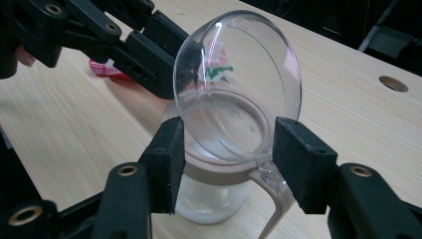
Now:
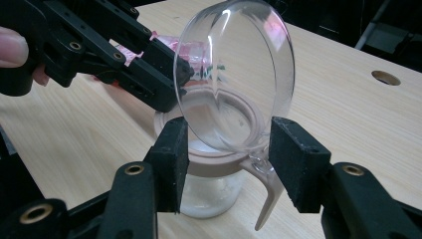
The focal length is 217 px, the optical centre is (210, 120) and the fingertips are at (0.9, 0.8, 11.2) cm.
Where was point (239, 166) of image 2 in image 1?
[247, 177]
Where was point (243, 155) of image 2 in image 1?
[252, 166]
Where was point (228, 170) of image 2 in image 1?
[234, 179]
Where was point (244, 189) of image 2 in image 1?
[249, 196]
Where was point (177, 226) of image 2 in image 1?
[178, 231]
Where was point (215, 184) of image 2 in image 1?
[219, 192]
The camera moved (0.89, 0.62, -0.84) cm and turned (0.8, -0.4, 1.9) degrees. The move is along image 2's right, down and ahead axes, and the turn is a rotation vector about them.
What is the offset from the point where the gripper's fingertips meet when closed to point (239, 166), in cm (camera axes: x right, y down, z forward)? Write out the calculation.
Match in image 1: (247, 177)
Lens distortion: small
Without the rotation = (247, 177) rotated by (-0.8, 0.4, -1.9) degrees = (251, 179)
Parallax in y = 179 − 166 = 13 px
Pixels from centre = 179 − 120 = 59 px
Depth = (focal length × move down − pixels from centre × move ahead) / parallax = (217 × 0.62 − 59 × (-0.84)) / 13 = (134.54 − (-49.56)) / 13 = 184.1 / 13 = 14.2 cm
Right of the camera = (x − centre x) × depth / focal length = (239 − 210) × 14.2 / 217 = 1.9 cm
Down from the camera = (y − centre y) × depth / focal length = (166 − 120) × 14.2 / 217 = 3.0 cm
Offset = (right, down, depth) − fingertips = (1.9, 3.0, 14.2) − (0.9, 0.8, 11.2) = (1.0, 2.2, 3.0) cm
Is that point where the fingertips would close? no
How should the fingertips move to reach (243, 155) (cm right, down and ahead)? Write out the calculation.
Match in image 1: (252, 166)
Lens distortion: small
Without the rotation = (252, 166) rotated by (-0.8, 0.4, -1.9) degrees = (255, 168)
Parallax in y = 168 − 155 = 13 px
Pixels from centre = 168 − 120 = 48 px
Depth = (focal length × move down − pixels from centre × move ahead) / parallax = (217 × 0.62 − 48 × (-0.84)) / 13 = (134.54 − (-40.32)) / 13 = 174.86 / 13 = 13.5 cm
Right of the camera = (x − centre x) × depth / focal length = (243 − 210) × 13.5 / 217 = 2.1 cm
Down from the camera = (y − centre y) × depth / focal length = (155 − 120) × 13.5 / 217 = 2.2 cm
Offset = (right, down, depth) − fingertips = (2.1, 2.2, 13.5) − (0.9, 0.8, 11.2) = (1.2, 1.4, 2.3) cm
Is that point where the fingertips would close? no
